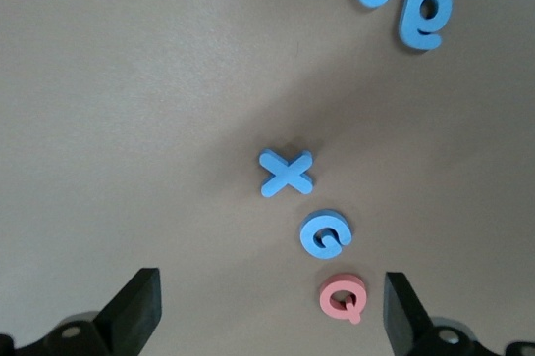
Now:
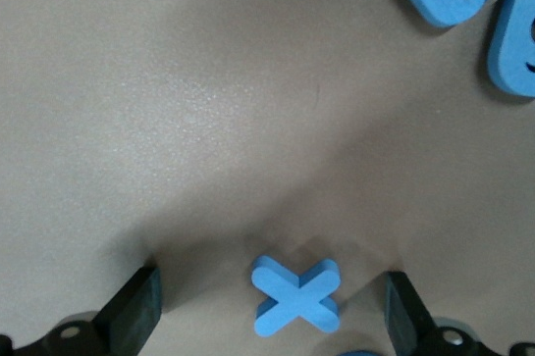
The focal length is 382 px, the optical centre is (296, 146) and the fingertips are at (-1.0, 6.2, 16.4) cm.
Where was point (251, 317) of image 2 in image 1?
[259, 186]
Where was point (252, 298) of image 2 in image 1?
[260, 175]
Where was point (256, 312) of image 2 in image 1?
[262, 182]
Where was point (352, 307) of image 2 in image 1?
[320, 180]
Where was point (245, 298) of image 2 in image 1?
[256, 175]
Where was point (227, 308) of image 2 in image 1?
[244, 181]
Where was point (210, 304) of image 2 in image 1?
[234, 179]
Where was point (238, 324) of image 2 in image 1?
[251, 191]
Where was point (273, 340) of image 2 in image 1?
[273, 199]
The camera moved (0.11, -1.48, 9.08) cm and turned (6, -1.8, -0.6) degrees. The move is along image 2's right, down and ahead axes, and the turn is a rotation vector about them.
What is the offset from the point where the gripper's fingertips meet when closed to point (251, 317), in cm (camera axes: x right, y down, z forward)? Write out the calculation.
In image 1: (259, 186)
Lens distortion: small
Corrected for the turn = (259, 186) rotated by (-6, 1.8, 0.6) degrees = (270, 227)
Shift in y = 227 − 317 = -90 px
Pixels from centre = 227 − 146 = 81 px
Depth = (focal length × move down − pixels from centre × move ahead) / shift = (382 × (-1.48) − 81 × 9.08) / (-90) = (-565.36 − 735.48) / (-90) = -1300.84 / (-90) = 14.5 cm
Right of the camera = (x − centre x) × depth / focal length = (251 − 296) × 14.5 / 382 = -1.7 cm
Down from the camera = (y − centre y) × depth / focal length = (317 − 146) × 14.5 / 382 = 6.5 cm
Offset = (right, down, depth) − fingertips = (-1.7, 6.5, 14.5) − (-1.0, 6.2, 16.4) = (-0.7, 0.3, -1.9) cm
Is that point where the fingertips would close? yes
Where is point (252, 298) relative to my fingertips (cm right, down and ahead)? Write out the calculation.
In image 1: (260, 175)
Lens distortion: small
Corrected for the turn = (260, 175) rotated by (-6, 1.8, 0.6) degrees = (271, 215)
Shift in y = 215 − 298 = -83 px
Pixels from centre = 215 − 146 = 69 px
Depth = (focal length × move down − pixels from centre × move ahead) / shift = (382 × (-1.48) − 69 × 9.08) / (-83) = (-565.36 − 626.52) / (-83) = -1191.88 / (-83) = 14.4 cm
Right of the camera = (x − centre x) × depth / focal length = (252 − 296) × 14.4 / 382 = -1.7 cm
Down from the camera = (y − centre y) × depth / focal length = (298 − 146) × 14.4 / 382 = 5.7 cm
Offset = (right, down, depth) − fingertips = (-1.7, 5.7, 14.4) − (-1.0, 6.2, 16.4) = (-0.7, -0.5, -2.0) cm
Is that point where the fingertips would close? yes
